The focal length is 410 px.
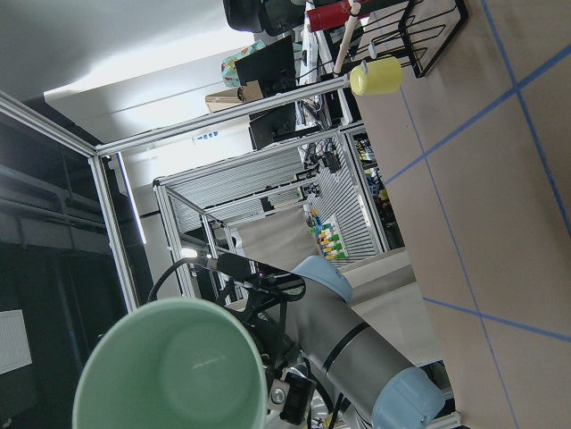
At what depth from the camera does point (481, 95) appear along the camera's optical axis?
2.314 feet

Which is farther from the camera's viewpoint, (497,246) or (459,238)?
(459,238)

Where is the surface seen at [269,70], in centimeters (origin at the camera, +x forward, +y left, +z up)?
(221.6, 8.5, 76.8)

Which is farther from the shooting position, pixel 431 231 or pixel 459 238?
pixel 431 231

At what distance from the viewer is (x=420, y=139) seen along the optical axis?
39.86 inches

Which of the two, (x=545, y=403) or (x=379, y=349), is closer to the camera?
(x=379, y=349)

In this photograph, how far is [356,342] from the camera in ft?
1.463

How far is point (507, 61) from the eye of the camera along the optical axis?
0.614 meters

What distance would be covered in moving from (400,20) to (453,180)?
1.201 ft

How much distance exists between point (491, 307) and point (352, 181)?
1.195 metres

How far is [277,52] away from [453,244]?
1531mm

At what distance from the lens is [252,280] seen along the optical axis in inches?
16.11

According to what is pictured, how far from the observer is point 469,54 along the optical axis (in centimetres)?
70.1

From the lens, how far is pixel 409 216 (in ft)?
4.133

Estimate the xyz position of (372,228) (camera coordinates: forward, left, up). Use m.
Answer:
(2.013, -0.424, -0.075)

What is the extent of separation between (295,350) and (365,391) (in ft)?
0.282

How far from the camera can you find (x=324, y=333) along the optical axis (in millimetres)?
458

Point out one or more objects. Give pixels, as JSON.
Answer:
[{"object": "cup", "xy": [170, 366]}]
